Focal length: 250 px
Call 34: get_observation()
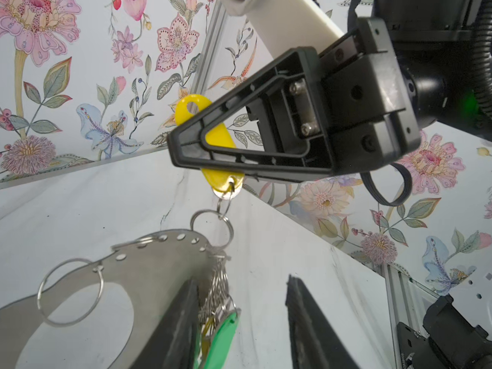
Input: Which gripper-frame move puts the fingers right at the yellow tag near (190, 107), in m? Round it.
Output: left 0.03m; up 0.05m; forward 0.07m
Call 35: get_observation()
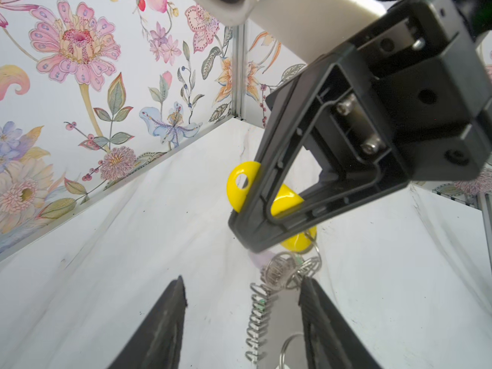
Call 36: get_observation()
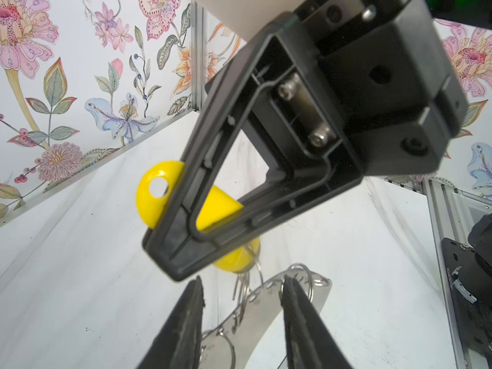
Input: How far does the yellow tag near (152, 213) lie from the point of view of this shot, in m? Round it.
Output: 0.08m
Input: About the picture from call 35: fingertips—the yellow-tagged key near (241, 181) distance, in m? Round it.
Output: 0.04m
